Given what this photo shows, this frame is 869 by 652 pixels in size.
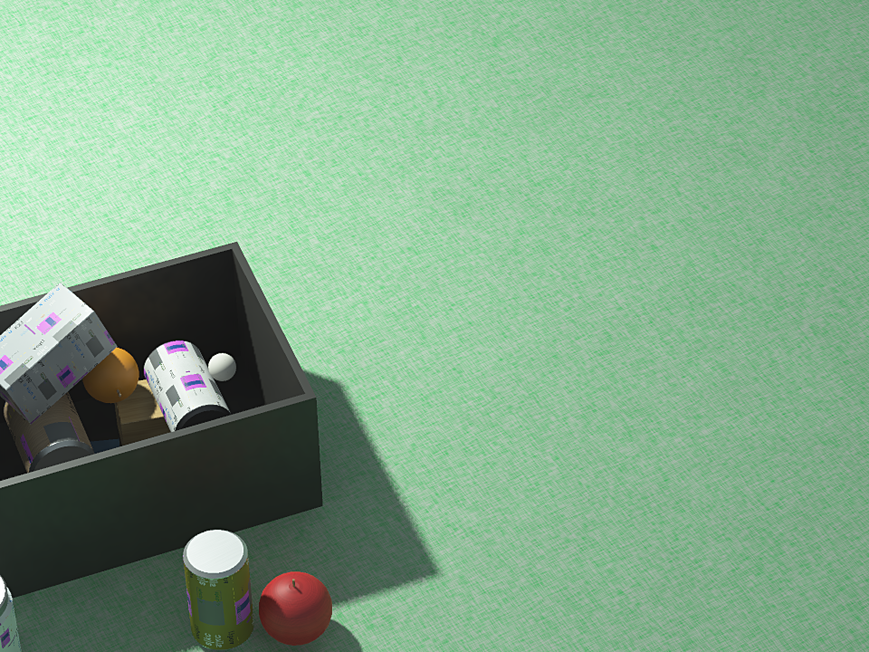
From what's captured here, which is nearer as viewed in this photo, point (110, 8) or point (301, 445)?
point (301, 445)

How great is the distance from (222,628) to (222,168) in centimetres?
76.4

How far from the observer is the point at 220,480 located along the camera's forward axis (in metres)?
3.129

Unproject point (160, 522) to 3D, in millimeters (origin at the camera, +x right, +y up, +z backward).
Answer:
(-291, -209, -3138)

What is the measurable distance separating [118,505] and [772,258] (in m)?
0.873

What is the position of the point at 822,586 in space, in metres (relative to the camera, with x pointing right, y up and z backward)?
(0.411, -0.275, -3.126)

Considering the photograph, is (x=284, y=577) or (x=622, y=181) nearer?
(x=284, y=577)

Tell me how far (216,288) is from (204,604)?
42.6 cm

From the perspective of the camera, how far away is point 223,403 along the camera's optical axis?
3.154 m

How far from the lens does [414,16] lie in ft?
12.552

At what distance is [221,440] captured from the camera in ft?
10.133

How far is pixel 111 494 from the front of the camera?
10.109ft

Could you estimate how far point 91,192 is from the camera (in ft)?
11.778

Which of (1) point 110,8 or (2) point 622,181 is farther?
(1) point 110,8

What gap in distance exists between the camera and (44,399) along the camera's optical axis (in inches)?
124.23

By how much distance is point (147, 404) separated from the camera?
10.625ft

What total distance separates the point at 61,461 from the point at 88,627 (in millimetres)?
181
